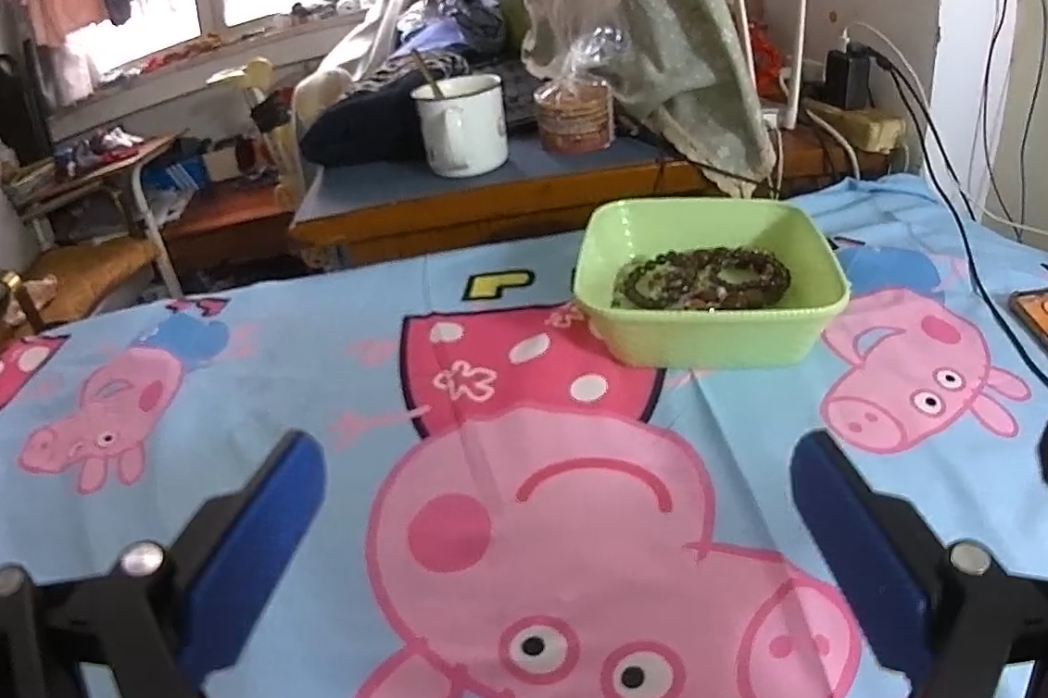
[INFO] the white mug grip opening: 81 mm.
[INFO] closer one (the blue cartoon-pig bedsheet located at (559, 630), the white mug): The blue cartoon-pig bedsheet.
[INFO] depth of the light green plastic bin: 459 mm.
